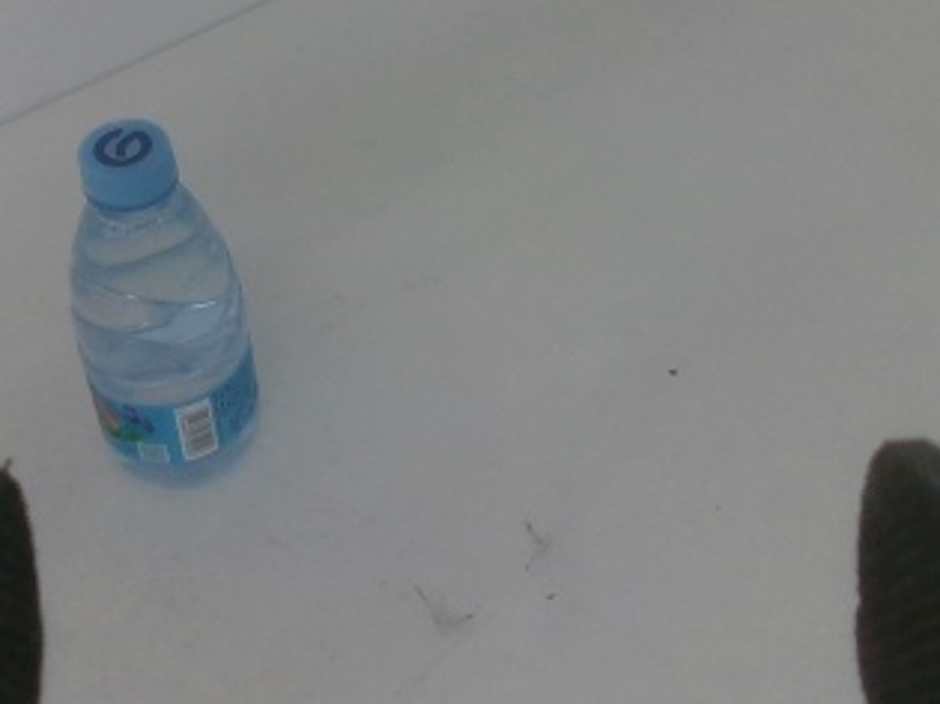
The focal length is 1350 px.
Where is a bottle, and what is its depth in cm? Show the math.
Location: (162, 305)
Edges: (72, 306), (240, 283)
Span in pixels = √((240 - 72)² + (306 - 283)²) = 170 px
Actual span ≈ 6.1 cm
Distance from the camera = focal length · actual span / span in pixels = 1350 · 6.1 / 170 = 48.4 cm
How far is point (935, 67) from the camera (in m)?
0.68
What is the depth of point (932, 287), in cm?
58.8
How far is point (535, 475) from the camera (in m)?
0.54
